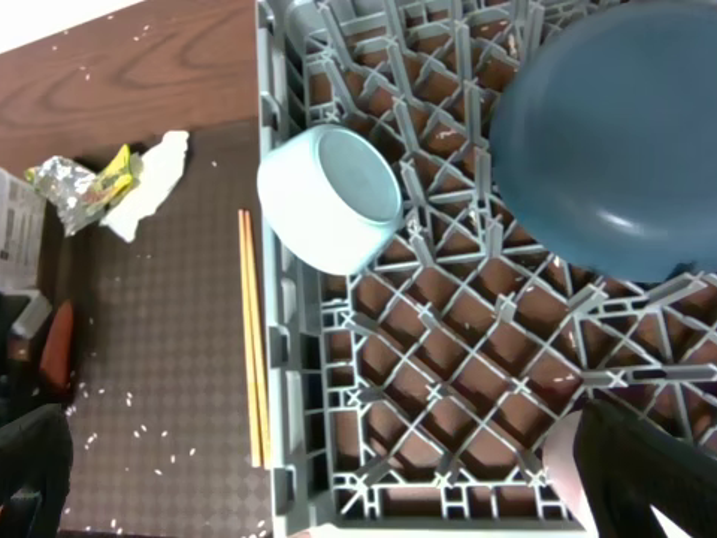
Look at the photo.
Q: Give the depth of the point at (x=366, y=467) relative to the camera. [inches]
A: 13.3
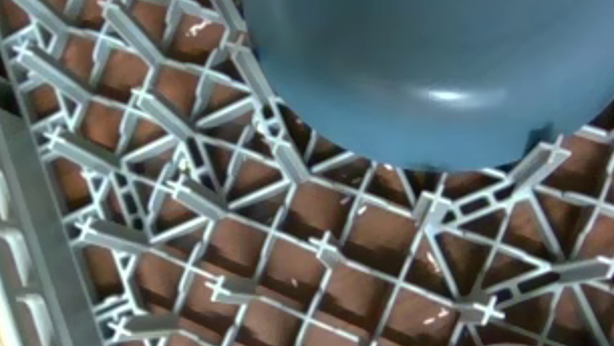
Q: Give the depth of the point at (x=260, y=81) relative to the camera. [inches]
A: 14.4
